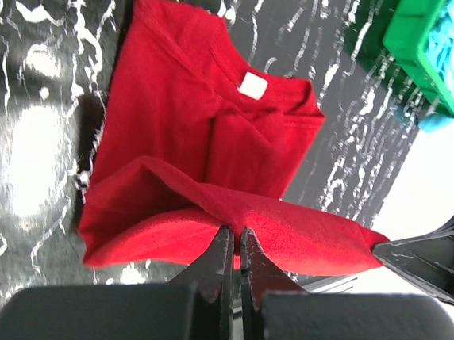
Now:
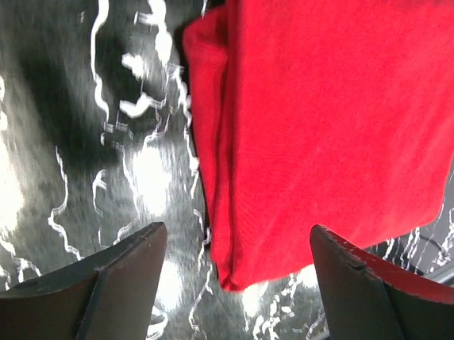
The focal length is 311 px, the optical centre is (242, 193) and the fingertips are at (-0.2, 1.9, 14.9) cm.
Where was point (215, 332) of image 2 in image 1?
[57, 280]
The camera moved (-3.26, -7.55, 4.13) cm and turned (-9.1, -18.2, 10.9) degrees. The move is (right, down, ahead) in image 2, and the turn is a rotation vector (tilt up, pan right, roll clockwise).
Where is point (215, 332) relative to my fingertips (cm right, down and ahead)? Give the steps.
Same point in image 1: (57, 280)
Lens distortion: small
Corrected for the turn = (57, 280) rotated by (9.1, 18.2, -10.9) degrees = (188, 242)
Disparity in y = 242 - 332 = -90 px
Pixels from centre = 242 - 193 = 49 px
Depth = (focal length × move down - pixels from centre × move ahead) / disparity = (311 × (-7.55) - 49 × 4.13) / (-90) = (-2348.05 - 202.37) / (-90) = -2550.42 / (-90) = 28.3 cm
Right of the camera ≈ -2.5 cm
Down from the camera ≈ 12.8 cm
From the fingertips = (right, down, depth) - fingertips = (-2.5, 12.8, 28.3) - (-0.2, 1.9, 14.9) = (-2.3, 10.9, 13.4) cm
Between the fingers? no
